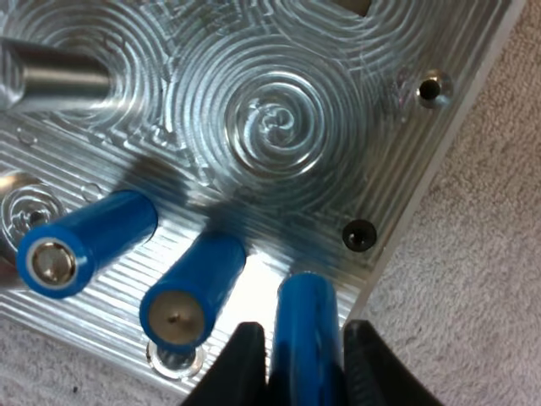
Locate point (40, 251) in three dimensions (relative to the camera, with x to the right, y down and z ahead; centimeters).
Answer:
(-5.4, 0.9, 11.9)

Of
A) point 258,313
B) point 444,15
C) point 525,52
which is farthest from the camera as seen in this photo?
point 525,52

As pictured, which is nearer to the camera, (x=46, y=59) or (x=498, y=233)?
(x=46, y=59)

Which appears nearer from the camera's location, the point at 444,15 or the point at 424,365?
the point at 444,15

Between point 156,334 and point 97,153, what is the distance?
0.222 feet

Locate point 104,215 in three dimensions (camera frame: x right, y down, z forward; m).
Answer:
(-0.045, 0.001, 0.135)

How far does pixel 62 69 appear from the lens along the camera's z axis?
0.426 ft

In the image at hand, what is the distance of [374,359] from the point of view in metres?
0.086

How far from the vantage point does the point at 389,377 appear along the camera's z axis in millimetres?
80

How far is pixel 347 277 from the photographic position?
163 millimetres

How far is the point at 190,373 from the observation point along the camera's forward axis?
0.573 feet

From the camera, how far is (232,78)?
0.153 meters

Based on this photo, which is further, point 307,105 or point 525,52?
point 525,52

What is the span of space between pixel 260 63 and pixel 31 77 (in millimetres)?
63

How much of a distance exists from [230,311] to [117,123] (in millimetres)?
69

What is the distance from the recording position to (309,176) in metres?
0.157

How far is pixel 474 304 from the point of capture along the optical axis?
8.70 inches

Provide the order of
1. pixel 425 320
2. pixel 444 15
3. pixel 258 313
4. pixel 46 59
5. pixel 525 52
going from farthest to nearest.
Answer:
pixel 425 320 > pixel 525 52 > pixel 258 313 > pixel 444 15 > pixel 46 59

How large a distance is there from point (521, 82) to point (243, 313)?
0.452 feet

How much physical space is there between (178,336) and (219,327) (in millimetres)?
50

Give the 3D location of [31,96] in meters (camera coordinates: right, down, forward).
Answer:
(-0.056, -0.026, 0.119)

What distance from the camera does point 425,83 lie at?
0.149 meters
